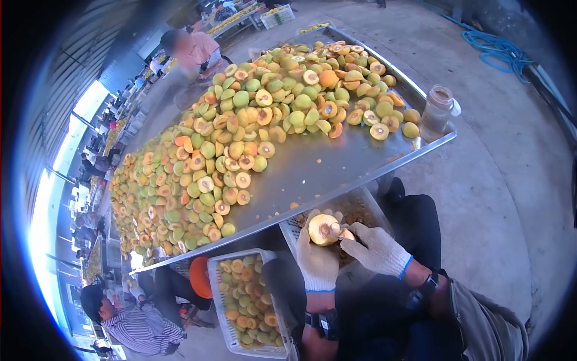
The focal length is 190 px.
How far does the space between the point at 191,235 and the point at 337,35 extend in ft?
4.496

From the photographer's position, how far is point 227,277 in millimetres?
814

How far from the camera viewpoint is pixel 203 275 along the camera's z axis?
862mm

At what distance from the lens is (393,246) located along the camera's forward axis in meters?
0.311

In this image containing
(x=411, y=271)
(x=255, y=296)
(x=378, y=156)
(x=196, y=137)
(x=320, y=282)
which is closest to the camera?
(x=411, y=271)

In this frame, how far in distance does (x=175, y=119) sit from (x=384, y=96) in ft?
4.832

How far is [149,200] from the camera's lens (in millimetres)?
671

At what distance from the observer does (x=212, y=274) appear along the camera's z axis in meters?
0.784

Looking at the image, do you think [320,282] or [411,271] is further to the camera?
[320,282]

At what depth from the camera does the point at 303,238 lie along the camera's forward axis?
368mm

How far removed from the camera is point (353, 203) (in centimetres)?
88.3

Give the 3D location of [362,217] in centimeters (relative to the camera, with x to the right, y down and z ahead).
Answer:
(25.7, 14.2, 80.9)

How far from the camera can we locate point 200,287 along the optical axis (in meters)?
0.835

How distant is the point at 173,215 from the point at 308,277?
62.5 cm

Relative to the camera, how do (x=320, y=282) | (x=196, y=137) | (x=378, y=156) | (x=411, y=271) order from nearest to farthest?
(x=411, y=271) < (x=320, y=282) < (x=378, y=156) < (x=196, y=137)

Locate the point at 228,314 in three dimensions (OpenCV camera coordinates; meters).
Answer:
(-0.380, 0.631, 0.695)

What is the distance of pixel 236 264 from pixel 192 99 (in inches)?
59.87

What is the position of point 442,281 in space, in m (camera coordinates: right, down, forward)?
(0.281, 0.196, 0.265)

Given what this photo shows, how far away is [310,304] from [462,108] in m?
1.582

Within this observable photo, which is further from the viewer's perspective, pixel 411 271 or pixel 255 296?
pixel 255 296

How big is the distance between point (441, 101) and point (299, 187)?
1.707 feet

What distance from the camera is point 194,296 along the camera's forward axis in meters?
0.980

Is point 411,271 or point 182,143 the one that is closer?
point 411,271
